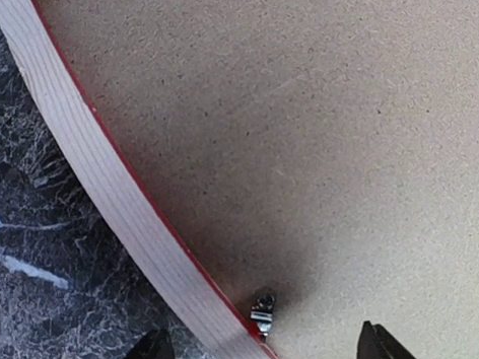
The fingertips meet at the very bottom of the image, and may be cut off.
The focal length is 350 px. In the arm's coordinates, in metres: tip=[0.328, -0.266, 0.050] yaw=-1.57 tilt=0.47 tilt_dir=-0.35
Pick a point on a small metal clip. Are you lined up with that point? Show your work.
Small metal clip: pixel (263, 310)
Spot straight below the gripper: (252, 309)
Gap right in the image ~ 0.004 m
Gap up in the image ~ -0.001 m
Image right, in the arm's axes = (cos(yaw), sin(yaw)) = (cos(-1.57), sin(-1.57)) = (0.001, -1.000)
Image up, in the arm's axes = (-sin(yaw), cos(yaw)) = (1.000, 0.001)
Move = gap right * image right + gap up * image up = 0.004 * (0.001, -1.000) + (-0.001) * (1.000, 0.001) = (-0.001, -0.004) m
Target = tip + move = (0.328, -0.266) + (-0.001, -0.004) = (0.327, -0.270) m
Length of the move = sqrt((-0.001)**2 + (-0.004)**2) = 0.004 m
Lined up (within 0.02 m)? 0.004 < 0.02, so yes
